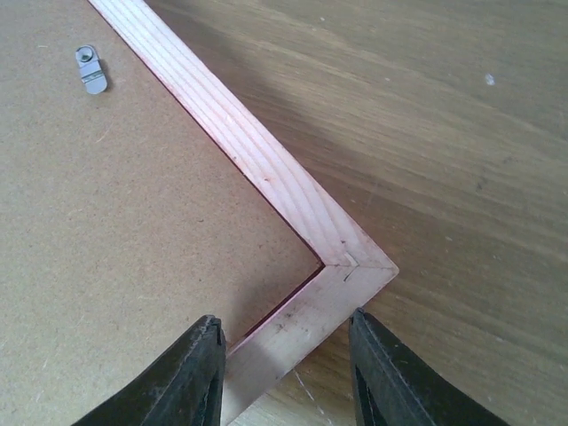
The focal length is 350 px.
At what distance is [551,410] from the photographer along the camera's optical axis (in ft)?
0.319

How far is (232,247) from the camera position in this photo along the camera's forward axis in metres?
0.119

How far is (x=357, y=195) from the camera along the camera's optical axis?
4.53 inches

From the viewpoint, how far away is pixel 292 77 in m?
0.124

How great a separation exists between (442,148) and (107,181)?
118 mm

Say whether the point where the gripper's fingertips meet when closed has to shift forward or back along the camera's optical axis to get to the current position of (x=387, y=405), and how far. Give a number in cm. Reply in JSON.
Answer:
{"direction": "back", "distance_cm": 3.1}

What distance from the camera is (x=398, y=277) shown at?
0.358 ft

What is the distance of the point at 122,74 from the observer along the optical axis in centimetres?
13.4

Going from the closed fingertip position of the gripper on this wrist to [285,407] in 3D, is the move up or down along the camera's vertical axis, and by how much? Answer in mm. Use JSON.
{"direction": "down", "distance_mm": 29}

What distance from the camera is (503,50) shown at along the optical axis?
0.113 metres

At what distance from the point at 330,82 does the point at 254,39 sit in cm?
3.4

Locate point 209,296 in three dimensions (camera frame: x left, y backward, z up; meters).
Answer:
(0.026, -0.118, -0.028)

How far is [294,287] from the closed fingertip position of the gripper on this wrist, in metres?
0.021

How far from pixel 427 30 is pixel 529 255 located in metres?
0.081

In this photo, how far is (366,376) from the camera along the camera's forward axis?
0.260 feet

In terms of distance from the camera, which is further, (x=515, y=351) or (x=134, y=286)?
(x=134, y=286)

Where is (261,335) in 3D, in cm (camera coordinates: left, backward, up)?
(0.7, -10.6, -3.7)

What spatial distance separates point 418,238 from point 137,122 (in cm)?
10.8

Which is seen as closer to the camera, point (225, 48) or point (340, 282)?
point (340, 282)

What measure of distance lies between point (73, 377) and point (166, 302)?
42 millimetres

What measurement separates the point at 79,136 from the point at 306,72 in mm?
89

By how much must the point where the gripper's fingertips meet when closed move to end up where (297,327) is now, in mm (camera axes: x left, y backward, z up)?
(-3, -9, -1)

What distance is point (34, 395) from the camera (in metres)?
0.119

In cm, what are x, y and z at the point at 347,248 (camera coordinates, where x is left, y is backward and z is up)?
(-1.9, -10.8, -1.0)
